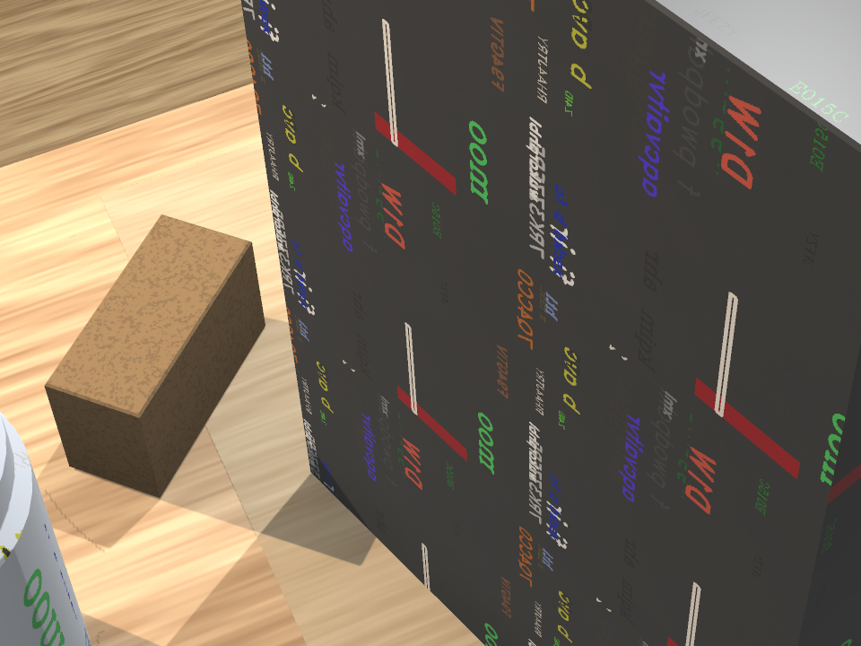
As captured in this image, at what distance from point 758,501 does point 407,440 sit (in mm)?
167

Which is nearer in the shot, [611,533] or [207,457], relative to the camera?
[611,533]

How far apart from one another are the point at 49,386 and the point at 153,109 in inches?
60.00

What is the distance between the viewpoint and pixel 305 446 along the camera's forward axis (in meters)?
0.675

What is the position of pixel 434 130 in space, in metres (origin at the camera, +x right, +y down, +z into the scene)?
(0.001, -0.044, 0.459)

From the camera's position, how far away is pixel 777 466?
1.369ft

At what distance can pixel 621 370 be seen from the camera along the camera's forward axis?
449 mm

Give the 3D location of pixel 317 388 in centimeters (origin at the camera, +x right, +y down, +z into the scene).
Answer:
(-3.5, 2.0, 61.7)

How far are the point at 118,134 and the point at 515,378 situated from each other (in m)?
0.323

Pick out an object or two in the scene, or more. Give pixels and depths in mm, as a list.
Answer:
- box (157, 355): 642 mm

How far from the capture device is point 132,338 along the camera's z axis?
647 millimetres

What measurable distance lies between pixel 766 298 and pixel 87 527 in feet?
1.096

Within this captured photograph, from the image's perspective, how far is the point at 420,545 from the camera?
62.0cm

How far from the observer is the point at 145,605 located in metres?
0.638

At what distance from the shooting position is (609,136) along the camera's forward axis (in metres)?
0.399

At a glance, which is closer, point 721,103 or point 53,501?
point 721,103

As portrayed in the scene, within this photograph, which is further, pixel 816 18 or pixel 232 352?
pixel 232 352

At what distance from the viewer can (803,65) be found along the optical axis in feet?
1.148
